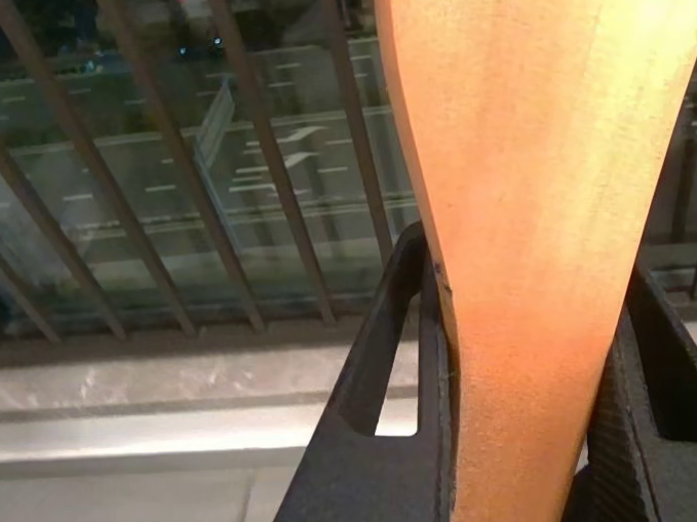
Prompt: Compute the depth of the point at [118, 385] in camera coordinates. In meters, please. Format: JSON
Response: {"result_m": 1.261}

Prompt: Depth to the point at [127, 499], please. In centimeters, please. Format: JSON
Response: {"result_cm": 141.1}

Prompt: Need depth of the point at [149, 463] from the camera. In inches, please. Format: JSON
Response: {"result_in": 55.7}

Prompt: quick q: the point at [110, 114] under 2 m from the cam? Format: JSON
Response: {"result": true}

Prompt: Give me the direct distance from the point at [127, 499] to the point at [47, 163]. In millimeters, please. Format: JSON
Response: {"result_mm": 726}

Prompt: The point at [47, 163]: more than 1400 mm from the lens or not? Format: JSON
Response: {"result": false}

